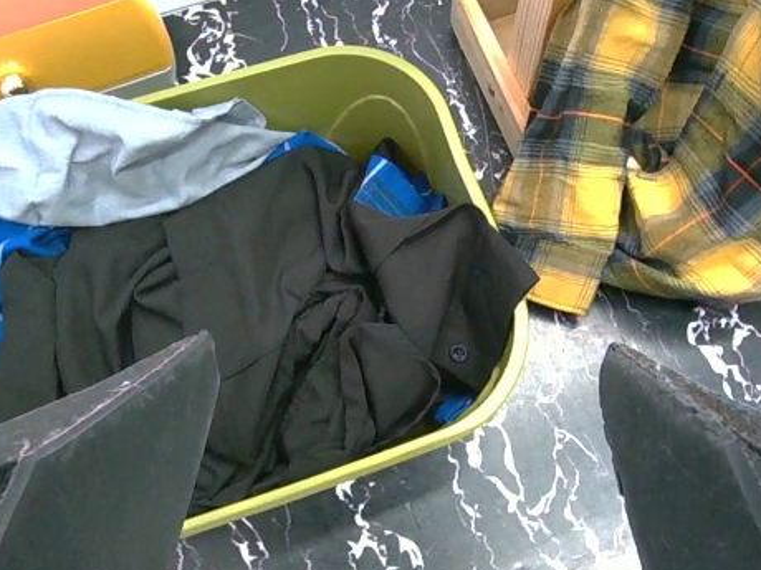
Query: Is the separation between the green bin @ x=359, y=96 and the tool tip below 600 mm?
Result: yes
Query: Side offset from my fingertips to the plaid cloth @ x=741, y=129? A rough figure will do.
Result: right: 224 mm
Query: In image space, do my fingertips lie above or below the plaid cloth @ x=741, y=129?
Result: below
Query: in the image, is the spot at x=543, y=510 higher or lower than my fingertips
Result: lower
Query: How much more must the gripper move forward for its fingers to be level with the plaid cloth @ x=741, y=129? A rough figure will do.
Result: approx. 274 mm
